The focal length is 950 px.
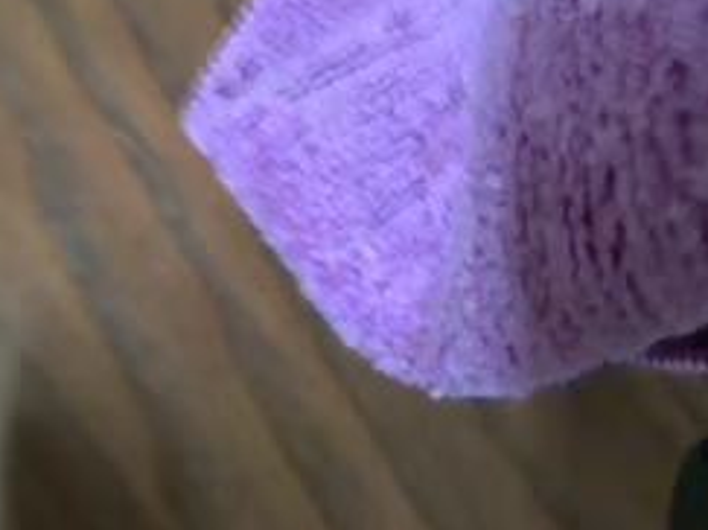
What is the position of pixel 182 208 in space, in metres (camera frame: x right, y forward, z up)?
(-0.029, 0.156, 0.010)

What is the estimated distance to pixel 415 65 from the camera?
6.27 inches

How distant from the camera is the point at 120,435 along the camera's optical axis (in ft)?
0.484

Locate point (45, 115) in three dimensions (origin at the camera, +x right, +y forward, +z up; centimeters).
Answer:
(-5.1, 15.0, 2.5)

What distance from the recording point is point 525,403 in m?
0.172

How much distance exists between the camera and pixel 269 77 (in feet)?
0.520

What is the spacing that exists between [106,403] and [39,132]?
0.045 metres

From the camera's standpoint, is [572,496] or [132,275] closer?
[132,275]

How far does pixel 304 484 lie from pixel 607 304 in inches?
2.89

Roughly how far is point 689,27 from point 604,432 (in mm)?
112

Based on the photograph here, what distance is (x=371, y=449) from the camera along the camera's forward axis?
0.161m

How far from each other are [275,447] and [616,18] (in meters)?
0.096

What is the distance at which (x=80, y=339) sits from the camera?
0.483ft

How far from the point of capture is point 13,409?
142 mm

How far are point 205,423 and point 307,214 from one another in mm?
37

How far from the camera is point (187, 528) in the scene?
0.489 ft

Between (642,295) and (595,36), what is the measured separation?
27 millimetres

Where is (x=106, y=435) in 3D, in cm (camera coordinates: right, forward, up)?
(-3.9, 14.7, -2.7)

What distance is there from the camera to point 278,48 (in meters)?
0.160
